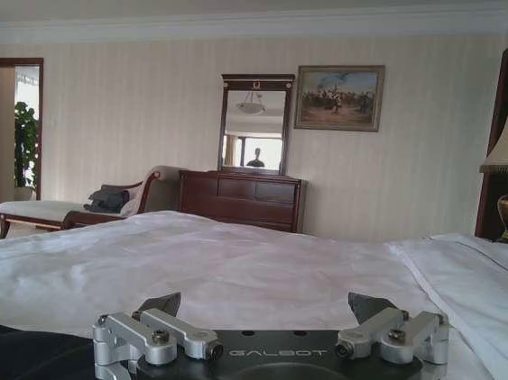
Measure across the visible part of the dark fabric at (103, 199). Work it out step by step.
True size ~ 38.5 cm
Edges: (90, 199), (127, 201)
Apparent size = sqrt((127 - 90)**2 + (201 - 199)**2) = 37 px
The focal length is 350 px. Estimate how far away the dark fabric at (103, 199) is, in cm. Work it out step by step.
Distance = focal length * true size / apparent size = 350 * 38.5 / 37 = 364.2 cm
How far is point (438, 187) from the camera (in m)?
3.23
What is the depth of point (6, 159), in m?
4.73
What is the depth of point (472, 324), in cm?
52.3
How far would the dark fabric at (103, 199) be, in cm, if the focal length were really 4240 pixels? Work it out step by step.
Distance = focal length * true size / apparent size = 4240 * 38.5 / 37 = 4411.9 cm
